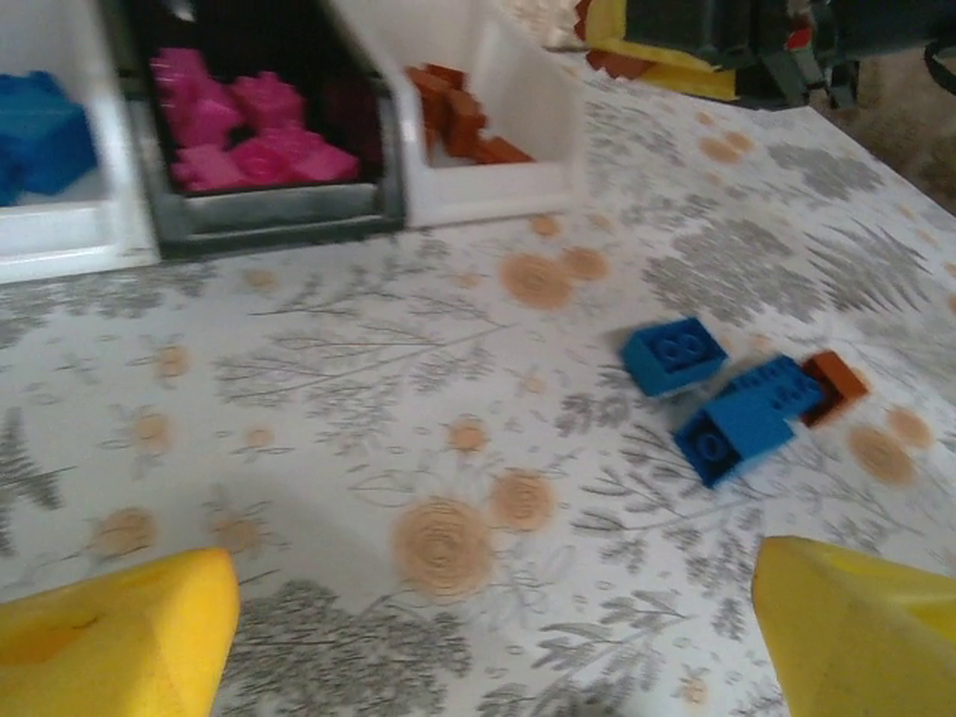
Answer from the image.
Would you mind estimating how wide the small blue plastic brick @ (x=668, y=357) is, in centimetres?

3.6

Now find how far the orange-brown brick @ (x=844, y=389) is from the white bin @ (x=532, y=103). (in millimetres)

251

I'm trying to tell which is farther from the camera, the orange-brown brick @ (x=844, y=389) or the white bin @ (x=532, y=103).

white bin

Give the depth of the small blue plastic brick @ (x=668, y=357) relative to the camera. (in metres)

0.303

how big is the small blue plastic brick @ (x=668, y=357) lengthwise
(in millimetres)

54

